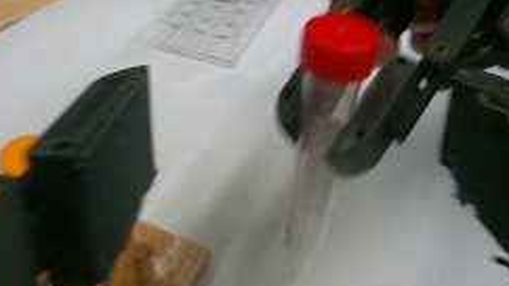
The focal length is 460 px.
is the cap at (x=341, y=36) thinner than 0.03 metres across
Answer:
Yes.
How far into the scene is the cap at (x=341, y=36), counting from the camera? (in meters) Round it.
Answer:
0.13 metres.
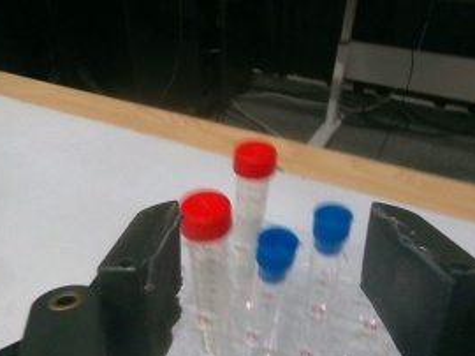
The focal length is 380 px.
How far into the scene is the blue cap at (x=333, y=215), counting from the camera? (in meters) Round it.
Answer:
0.16 metres.
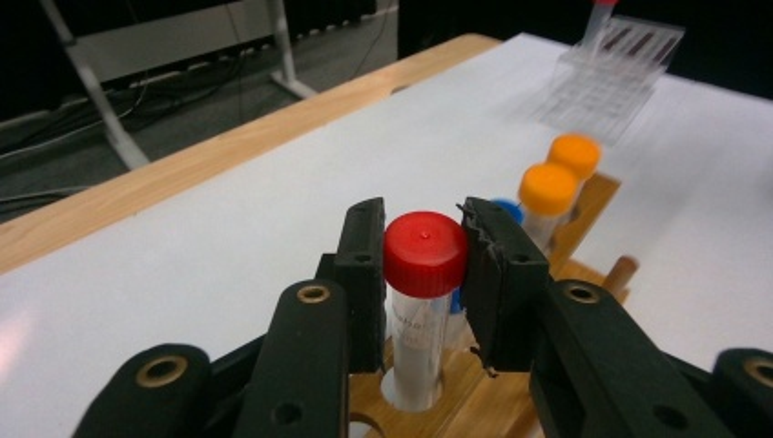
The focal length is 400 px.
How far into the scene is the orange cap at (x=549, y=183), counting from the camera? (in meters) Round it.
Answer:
0.15 metres.
